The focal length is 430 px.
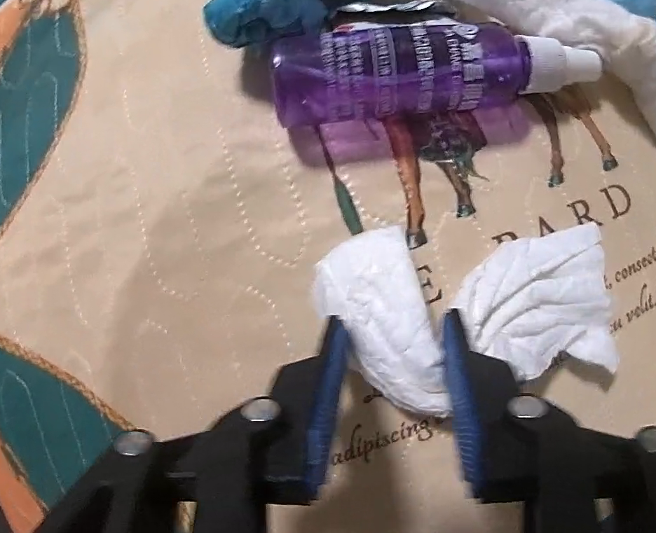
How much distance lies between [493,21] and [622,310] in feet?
0.42

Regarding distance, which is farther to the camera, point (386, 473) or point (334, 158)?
point (334, 158)

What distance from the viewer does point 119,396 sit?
0.14 meters

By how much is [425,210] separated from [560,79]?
7.2 cm

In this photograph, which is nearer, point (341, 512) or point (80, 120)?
point (341, 512)

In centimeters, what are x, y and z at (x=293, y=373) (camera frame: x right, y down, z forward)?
(-0.9, 2.5, 9.9)

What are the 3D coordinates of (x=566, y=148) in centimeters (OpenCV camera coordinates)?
(9.2, -4.5, 14.4)

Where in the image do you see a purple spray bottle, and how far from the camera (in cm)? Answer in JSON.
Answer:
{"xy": [396, 73], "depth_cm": 12.5}

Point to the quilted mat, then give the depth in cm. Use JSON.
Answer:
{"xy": [130, 206], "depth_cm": 15.1}

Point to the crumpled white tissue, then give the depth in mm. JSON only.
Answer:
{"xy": [396, 319], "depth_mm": 128}

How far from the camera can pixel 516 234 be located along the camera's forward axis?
0.14m

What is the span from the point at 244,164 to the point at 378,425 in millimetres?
101

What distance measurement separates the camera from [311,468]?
0.07 meters

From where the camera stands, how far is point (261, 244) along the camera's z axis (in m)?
0.15

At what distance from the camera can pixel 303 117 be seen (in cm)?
13.7

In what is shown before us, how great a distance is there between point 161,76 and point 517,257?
0.513 ft

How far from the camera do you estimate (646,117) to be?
5.44 inches

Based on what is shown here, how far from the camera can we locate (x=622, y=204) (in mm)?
138

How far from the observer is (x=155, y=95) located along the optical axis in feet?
0.52
